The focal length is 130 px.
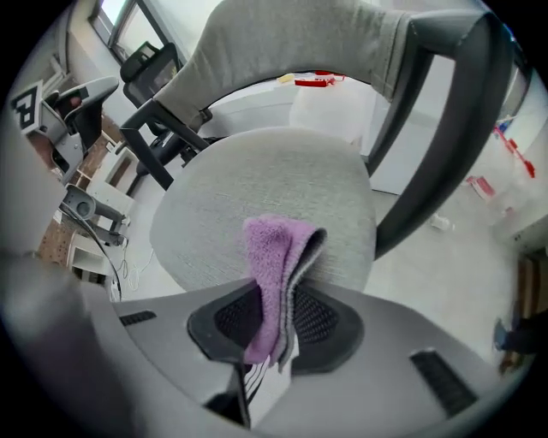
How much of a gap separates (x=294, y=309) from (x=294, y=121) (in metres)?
0.54

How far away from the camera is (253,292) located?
8.6 cm

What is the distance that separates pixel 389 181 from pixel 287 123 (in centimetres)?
74.0

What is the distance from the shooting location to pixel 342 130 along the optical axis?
39.1 centimetres

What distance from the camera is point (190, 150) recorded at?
2.647ft

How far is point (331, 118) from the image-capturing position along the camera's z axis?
0.36 m

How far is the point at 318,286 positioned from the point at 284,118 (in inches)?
39.10

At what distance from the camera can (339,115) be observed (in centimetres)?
35.2

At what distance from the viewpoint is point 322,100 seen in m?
0.33

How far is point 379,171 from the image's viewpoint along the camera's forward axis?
47.0 cm

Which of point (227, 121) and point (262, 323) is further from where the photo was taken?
point (227, 121)

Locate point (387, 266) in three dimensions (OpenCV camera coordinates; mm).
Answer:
(433, 208, 400)

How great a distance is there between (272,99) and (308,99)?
1.692 feet

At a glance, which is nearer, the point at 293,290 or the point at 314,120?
the point at 293,290

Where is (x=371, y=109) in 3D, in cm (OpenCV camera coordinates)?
(28.3, -32.1, 27.4)

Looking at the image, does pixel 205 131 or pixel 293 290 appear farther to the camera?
pixel 205 131

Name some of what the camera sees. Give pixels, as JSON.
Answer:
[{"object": "seat", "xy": [265, 180]}, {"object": "cloth", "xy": [275, 256]}]

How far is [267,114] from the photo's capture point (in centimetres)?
77.6
